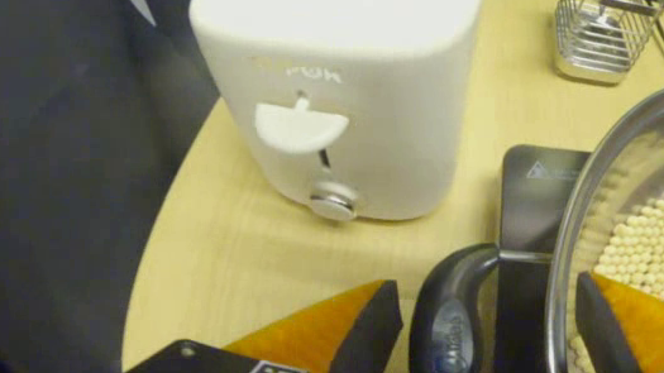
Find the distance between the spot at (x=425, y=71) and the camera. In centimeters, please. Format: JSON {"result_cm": 14.4}
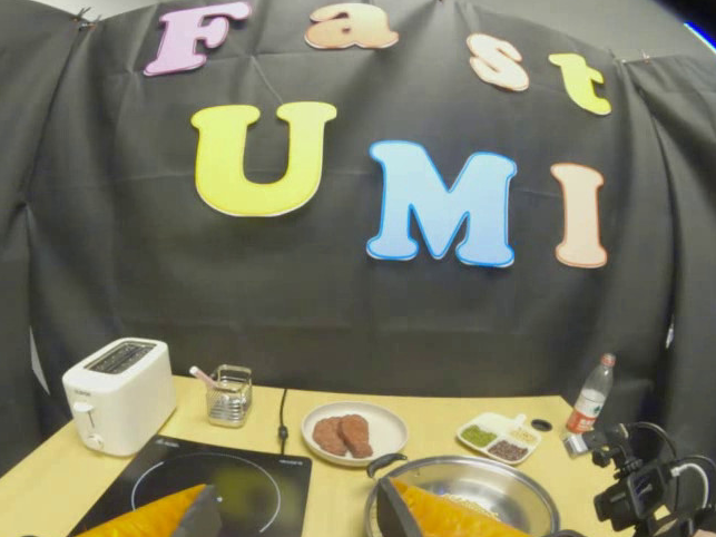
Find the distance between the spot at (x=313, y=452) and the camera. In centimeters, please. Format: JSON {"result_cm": 58.9}
